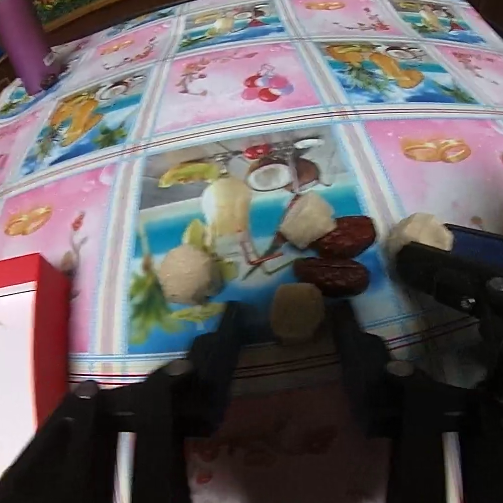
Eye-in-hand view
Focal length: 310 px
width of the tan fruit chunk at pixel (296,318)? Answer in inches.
That'd be about 0.8in.

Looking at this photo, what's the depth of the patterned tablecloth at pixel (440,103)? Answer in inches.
The patterned tablecloth at pixel (440,103) sits about 8.2in away.

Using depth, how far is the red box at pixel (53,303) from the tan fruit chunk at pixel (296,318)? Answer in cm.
~11.6cm

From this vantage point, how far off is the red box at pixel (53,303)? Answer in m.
Somewhere near 0.115m.

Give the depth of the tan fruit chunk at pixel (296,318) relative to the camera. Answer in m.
I'd estimate 0.113m.

